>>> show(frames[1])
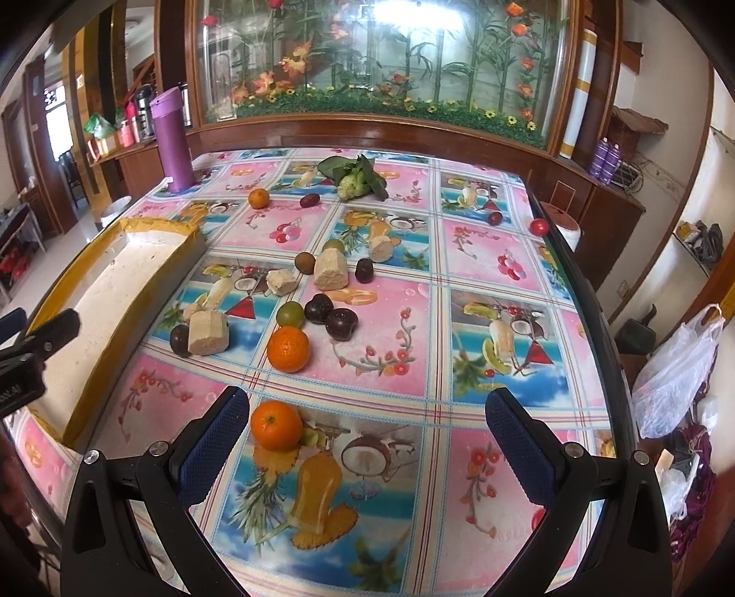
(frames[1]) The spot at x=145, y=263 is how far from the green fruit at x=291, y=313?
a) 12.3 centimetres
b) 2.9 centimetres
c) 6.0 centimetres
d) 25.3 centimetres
d)
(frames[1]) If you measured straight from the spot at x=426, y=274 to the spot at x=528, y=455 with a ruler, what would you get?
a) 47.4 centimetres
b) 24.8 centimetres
b)
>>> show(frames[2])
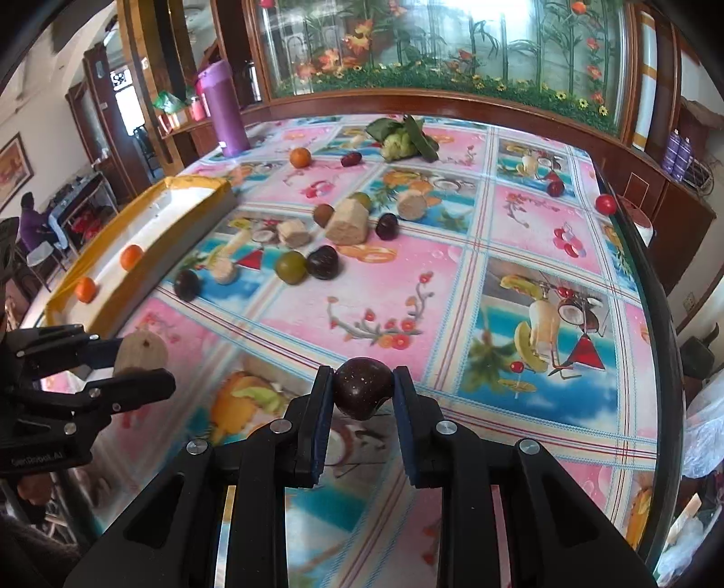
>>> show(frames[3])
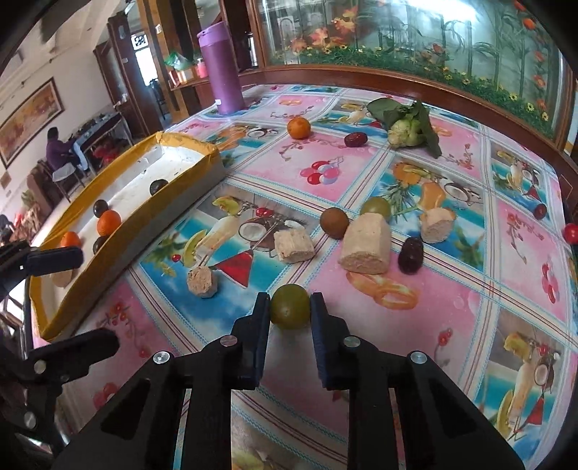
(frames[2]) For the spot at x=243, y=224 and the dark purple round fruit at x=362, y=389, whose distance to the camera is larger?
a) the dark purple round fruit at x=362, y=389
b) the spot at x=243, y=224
b)
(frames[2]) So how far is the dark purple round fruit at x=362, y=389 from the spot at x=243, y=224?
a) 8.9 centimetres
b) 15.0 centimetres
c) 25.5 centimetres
c)
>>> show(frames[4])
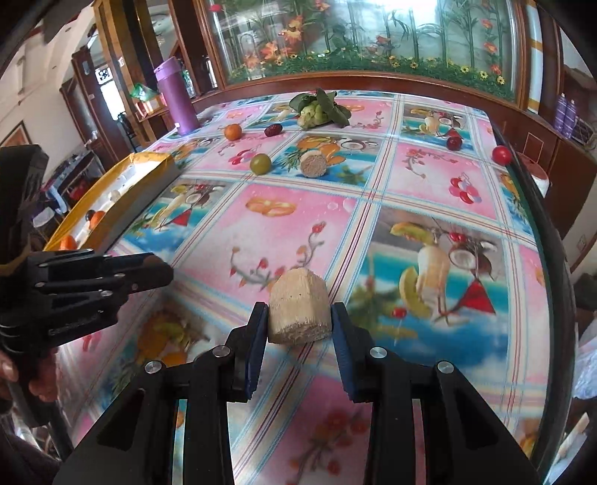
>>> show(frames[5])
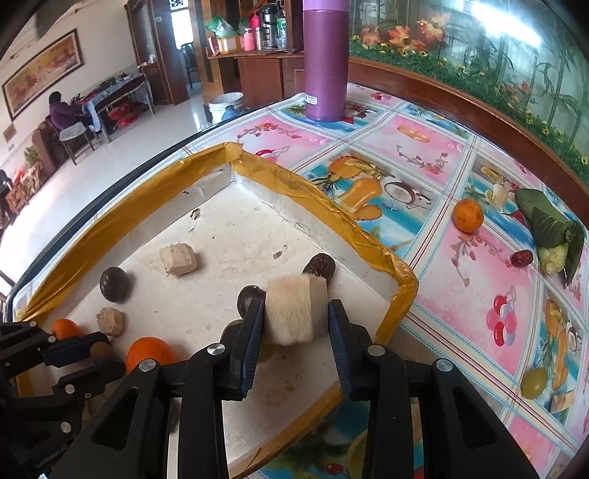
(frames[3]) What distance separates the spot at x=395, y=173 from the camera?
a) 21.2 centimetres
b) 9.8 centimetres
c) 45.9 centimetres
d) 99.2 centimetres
a)
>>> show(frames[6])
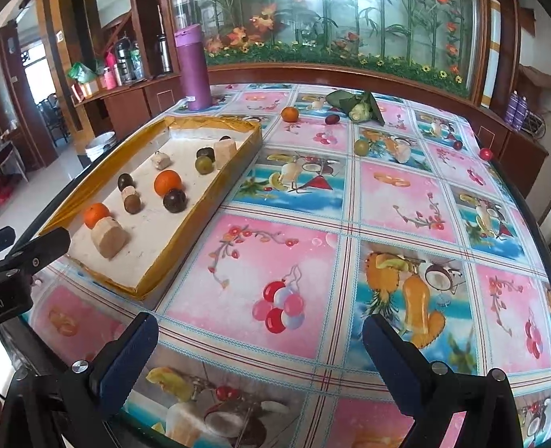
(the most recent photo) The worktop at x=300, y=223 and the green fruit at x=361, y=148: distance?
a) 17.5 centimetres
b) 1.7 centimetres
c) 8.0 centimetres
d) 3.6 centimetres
a)
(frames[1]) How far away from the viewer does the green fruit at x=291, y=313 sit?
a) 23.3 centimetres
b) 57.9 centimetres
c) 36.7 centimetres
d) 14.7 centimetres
a)
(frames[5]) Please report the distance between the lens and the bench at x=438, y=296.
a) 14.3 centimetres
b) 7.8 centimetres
a)
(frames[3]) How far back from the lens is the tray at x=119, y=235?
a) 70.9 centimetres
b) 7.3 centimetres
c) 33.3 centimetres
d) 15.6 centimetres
d)
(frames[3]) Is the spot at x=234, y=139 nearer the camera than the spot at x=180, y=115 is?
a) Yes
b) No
a)
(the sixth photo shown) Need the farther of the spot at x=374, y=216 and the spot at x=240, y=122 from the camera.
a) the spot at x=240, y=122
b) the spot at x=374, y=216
a)
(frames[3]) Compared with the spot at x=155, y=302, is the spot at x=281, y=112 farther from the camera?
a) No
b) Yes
b)
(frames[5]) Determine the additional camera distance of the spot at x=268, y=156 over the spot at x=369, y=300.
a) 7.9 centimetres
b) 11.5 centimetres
b)
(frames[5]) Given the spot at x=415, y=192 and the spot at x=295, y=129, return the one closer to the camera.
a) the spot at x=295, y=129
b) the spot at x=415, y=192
b)
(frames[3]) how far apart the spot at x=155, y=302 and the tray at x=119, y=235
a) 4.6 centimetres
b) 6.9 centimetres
b)
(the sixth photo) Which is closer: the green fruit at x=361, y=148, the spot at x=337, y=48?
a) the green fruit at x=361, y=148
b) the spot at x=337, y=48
a)
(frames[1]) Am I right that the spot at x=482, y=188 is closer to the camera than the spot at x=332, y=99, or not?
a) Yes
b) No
a)
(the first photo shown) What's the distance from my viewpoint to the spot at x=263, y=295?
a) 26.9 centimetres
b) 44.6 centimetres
a)
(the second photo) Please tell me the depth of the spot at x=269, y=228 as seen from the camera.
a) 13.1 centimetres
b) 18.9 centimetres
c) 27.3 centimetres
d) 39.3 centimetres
c)
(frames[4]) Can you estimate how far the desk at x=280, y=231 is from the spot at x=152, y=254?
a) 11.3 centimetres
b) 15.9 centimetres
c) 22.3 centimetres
a)
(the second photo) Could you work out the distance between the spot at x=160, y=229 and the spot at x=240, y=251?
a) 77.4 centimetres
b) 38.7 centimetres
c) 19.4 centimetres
c)
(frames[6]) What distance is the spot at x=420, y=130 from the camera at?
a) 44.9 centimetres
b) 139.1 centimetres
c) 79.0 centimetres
a)
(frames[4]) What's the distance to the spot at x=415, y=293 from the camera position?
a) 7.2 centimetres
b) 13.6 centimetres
b)
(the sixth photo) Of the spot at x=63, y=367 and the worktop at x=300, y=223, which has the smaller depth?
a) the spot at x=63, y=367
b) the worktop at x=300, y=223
a)
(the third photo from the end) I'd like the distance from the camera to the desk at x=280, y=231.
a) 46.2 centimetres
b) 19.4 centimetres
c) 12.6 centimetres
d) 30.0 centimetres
b)
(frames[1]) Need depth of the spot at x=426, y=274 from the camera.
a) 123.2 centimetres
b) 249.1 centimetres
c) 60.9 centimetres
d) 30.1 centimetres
d)
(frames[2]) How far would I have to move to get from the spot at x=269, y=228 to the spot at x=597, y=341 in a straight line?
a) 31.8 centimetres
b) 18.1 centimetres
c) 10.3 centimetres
a)
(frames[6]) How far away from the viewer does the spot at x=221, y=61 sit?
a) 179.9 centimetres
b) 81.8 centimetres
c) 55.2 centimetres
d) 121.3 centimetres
d)
